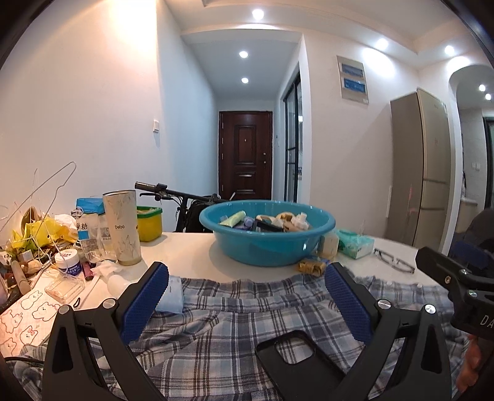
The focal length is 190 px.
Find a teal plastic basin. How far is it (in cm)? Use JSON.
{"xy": [267, 244], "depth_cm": 35.2}
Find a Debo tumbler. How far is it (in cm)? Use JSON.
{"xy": [122, 227], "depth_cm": 34.2}
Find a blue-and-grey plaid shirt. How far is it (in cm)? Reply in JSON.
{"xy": [235, 312], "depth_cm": 25.8}
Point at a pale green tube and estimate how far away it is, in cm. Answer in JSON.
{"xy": [233, 217], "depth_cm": 44.6}
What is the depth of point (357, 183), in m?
1.566
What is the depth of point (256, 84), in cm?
291.4
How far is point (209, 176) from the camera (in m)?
3.282
